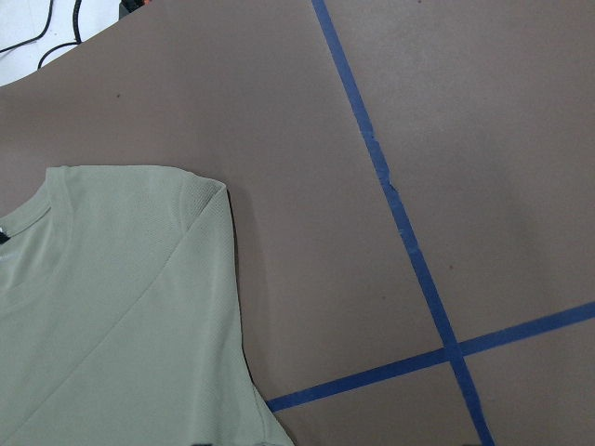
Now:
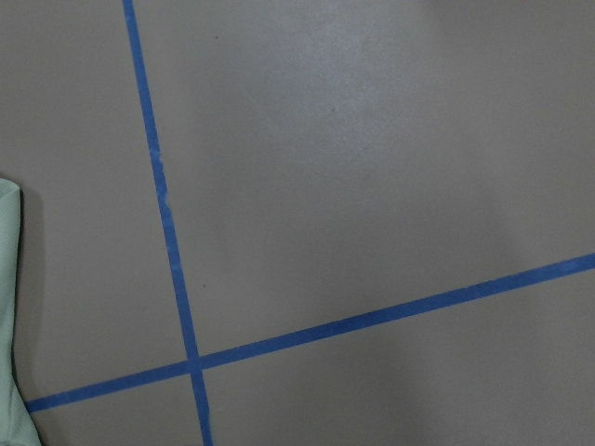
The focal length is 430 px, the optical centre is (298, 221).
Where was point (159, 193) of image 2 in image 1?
[380, 175]
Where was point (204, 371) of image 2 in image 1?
[465, 357]
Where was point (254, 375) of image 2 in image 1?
[528, 359]
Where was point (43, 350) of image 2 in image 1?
[277, 348]
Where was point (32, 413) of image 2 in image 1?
[275, 412]
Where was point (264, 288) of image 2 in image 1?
[524, 264]
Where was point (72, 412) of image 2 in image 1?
[320, 408]
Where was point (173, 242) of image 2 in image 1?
[406, 225]
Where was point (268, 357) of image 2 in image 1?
[542, 338]
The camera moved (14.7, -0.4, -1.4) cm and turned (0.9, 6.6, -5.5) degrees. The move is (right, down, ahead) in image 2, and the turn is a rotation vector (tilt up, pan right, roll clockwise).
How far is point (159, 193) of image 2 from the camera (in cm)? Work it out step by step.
Match in image 1: (380, 175)
Lens distortion: small
Without the rotation = (380, 175) rotated by (-0.9, -6.6, 5.5) degrees = (333, 188)
Disparity in x = 333 - 159 = 174 px
Pixels from centre = 333 - 298 = 35 px
Depth = (focal length × move right - pixels from centre × move ahead) / disparity = (430 × 14.7 - 35 × (-1.4)) / 174 = (6321 - (-49)) / 174 = 6370 / 174 = 36.6 cm
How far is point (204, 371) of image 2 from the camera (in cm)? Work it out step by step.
Match in image 1: (465, 357)
Lens distortion: small
Without the rotation = (465, 357) rotated by (-0.9, -6.6, 5.5) degrees = (398, 372)
Disparity in x = 398 - 204 = 194 px
Pixels from centre = 398 - 298 = 100 px
Depth = (focal length × move right - pixels from centre × move ahead) / disparity = (430 × 14.7 - 100 × (-1.4)) / 194 = (6321 - (-140)) / 194 = 6461 / 194 = 33.3 cm
